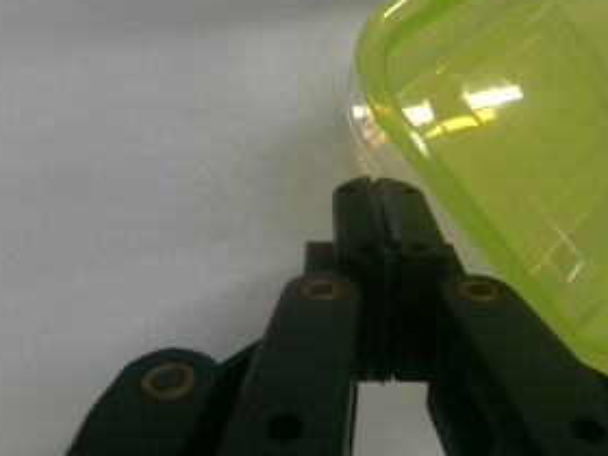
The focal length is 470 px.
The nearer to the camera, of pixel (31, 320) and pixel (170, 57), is pixel (31, 320).
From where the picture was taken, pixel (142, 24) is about 14 centimetres away.
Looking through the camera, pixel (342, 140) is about 15 centimetres away.
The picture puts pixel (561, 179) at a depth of 16 centimetres.
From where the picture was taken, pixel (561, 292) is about 16 centimetres away.
